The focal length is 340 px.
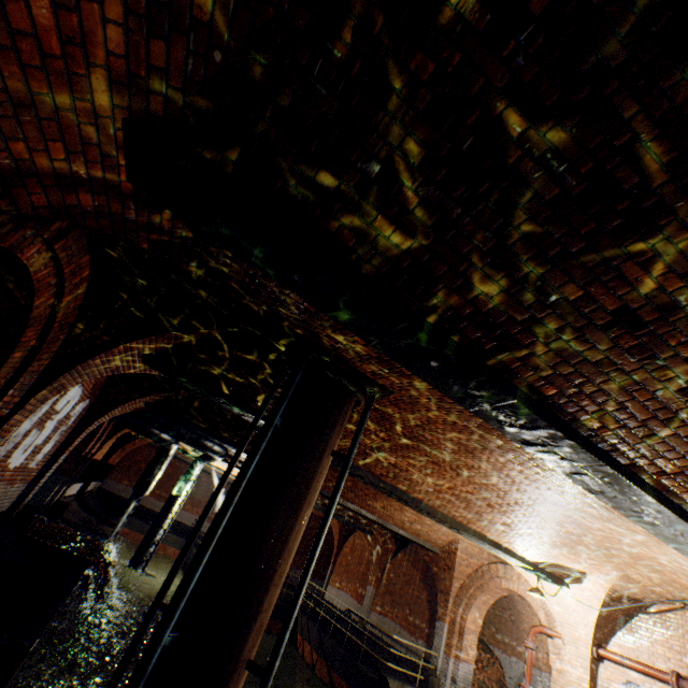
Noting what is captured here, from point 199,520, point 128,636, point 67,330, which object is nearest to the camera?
point 199,520

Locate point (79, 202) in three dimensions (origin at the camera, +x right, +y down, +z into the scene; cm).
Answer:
(-203, -108, 263)

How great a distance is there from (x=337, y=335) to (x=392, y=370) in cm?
76

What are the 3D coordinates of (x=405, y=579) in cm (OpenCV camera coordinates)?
(280, 1071, 1561)

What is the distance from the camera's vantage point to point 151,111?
6.94ft

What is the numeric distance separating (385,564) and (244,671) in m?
16.3

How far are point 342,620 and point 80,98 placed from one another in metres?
21.5

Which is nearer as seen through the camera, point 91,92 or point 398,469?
point 91,92

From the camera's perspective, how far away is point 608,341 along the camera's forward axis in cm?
253

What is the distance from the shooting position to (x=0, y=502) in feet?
25.1

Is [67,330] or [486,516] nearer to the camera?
[67,330]

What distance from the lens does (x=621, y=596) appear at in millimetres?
8562

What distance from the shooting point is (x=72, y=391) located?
762 cm

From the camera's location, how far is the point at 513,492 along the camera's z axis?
20.7ft

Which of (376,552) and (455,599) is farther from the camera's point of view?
(376,552)

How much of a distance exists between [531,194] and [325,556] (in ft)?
77.0

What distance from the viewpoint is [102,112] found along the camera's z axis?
2.06 metres

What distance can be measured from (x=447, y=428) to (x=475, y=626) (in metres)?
12.1

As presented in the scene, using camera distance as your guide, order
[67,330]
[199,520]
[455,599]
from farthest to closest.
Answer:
[455,599] > [67,330] > [199,520]

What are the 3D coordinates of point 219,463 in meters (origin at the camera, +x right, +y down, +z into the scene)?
(-7.00, 6.76, 19.41)

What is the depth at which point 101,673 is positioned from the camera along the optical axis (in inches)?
598

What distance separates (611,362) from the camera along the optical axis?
2.66 metres

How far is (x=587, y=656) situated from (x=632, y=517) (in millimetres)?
8186
